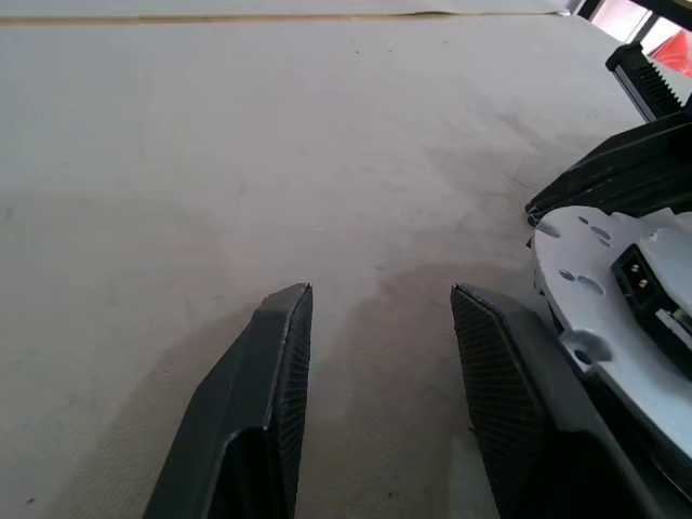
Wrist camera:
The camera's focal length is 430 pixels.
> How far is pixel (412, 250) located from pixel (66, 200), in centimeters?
10.1cm.
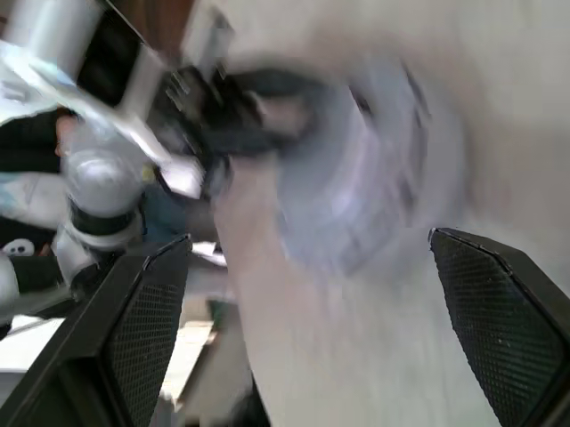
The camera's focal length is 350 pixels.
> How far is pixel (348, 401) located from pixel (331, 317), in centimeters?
4.3cm.
